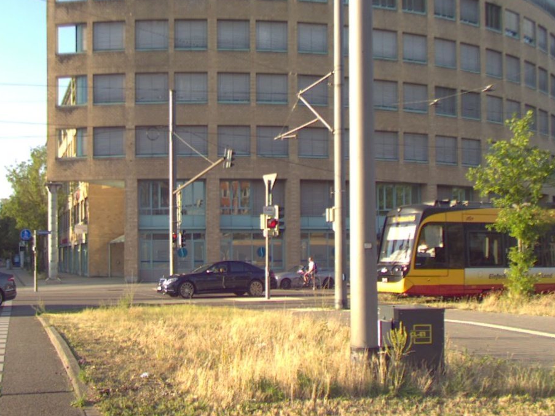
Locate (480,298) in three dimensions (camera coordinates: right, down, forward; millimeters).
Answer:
(5703, 2544, 18844)

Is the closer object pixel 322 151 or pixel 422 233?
pixel 422 233

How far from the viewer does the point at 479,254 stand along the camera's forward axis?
76.2 feet

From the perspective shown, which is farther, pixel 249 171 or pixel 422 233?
pixel 249 171

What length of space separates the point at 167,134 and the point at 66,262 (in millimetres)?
35335

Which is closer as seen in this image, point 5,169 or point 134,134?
point 134,134

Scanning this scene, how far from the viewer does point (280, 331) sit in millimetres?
10755

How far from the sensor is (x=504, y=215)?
23316 mm

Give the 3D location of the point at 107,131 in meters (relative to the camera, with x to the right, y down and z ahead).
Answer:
(-11.43, -5.12, 40.46)

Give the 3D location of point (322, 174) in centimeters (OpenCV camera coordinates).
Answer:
(291, -217, 4326)

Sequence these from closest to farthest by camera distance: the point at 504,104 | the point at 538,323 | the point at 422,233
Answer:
1. the point at 538,323
2. the point at 422,233
3. the point at 504,104

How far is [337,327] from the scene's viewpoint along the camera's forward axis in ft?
36.8

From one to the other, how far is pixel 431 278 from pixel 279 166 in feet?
70.6

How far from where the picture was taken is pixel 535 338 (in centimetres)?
1132

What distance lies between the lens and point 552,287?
24.0 m

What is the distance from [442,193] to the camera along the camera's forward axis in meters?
48.7

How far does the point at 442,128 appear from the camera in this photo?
48110 millimetres

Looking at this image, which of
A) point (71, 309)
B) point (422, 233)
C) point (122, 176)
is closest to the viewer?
point (71, 309)

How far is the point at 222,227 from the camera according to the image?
41.7 m

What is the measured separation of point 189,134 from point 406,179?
52.2 feet

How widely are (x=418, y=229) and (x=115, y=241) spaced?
33584 millimetres

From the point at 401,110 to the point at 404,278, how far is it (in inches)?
1041

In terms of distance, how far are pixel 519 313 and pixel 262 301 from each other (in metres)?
8.97
